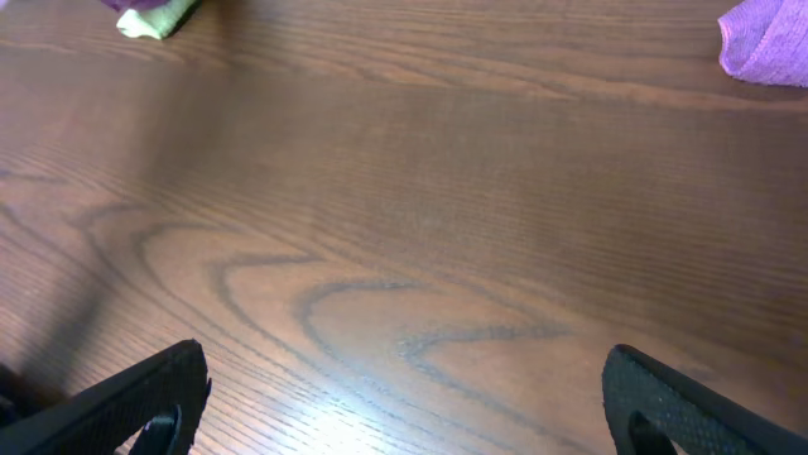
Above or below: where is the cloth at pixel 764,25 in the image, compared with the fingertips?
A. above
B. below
A. above
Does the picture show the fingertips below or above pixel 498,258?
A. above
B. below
B. below
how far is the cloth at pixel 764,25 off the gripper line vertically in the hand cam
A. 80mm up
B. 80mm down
A. 80mm up
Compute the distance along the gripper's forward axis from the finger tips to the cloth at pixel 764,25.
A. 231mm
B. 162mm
A. 231mm
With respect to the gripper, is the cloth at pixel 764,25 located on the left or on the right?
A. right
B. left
A. right
